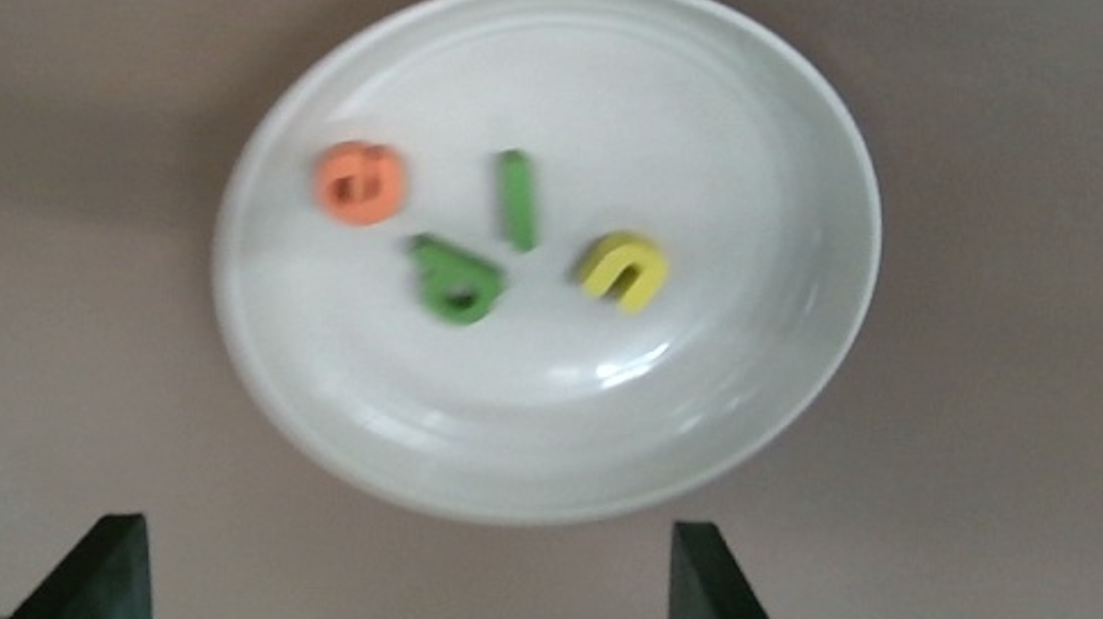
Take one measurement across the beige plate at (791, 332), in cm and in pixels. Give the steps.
Actual span ≈ 19.9 cm
Opposite edges: (213, 250), (880, 250)
Span in pixels = 880 − 213 = 667 px
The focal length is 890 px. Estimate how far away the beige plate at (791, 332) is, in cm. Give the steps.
Distance = focal length × actual span ÷ span in pixels = 890 × 19.9 ÷ 667 = 26.6 cm
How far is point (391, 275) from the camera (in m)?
0.284
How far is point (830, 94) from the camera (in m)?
0.242
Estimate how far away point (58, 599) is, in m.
0.121
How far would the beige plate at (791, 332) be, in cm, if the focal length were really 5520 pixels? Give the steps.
Distance = focal length × actual span ÷ span in pixels = 5520 × 19.9 ÷ 667 = 164.7 cm
